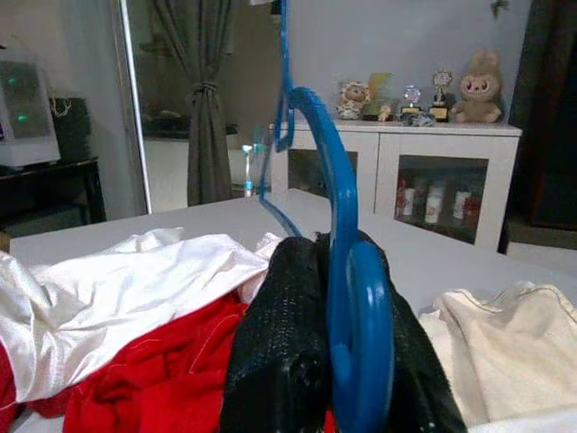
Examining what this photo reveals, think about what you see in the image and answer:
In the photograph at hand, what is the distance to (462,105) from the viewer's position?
1240 mm

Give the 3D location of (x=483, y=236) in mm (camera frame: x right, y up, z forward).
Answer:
(574, -68, 1051)

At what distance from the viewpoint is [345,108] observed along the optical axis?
55.29 inches

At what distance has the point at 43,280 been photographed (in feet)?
1.346

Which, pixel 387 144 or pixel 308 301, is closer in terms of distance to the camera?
pixel 308 301

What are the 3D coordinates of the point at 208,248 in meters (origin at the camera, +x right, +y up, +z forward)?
(-0.096, -0.043, 0.446)

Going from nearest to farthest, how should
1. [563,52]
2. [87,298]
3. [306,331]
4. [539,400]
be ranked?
1. [306,331]
2. [539,400]
3. [87,298]
4. [563,52]

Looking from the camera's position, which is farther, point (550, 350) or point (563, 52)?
point (563, 52)

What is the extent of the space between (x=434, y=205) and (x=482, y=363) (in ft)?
2.889

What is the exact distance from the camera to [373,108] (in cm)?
136.5

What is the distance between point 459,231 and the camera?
110.5 centimetres

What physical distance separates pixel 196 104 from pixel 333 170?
1643 millimetres

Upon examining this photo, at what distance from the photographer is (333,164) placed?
0.073m

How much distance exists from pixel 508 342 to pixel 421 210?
86.5 centimetres

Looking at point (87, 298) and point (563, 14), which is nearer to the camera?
point (87, 298)

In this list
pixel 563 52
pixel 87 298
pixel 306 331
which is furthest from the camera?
pixel 563 52

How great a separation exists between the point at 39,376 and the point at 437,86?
134.4 cm

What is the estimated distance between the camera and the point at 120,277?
0.425 metres

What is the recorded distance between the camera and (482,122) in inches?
47.66

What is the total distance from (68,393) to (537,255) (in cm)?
112.6

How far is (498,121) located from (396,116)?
336 millimetres

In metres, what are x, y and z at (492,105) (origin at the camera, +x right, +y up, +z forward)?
(0.686, 0.358, 1.200)

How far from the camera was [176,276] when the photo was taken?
15.71 inches
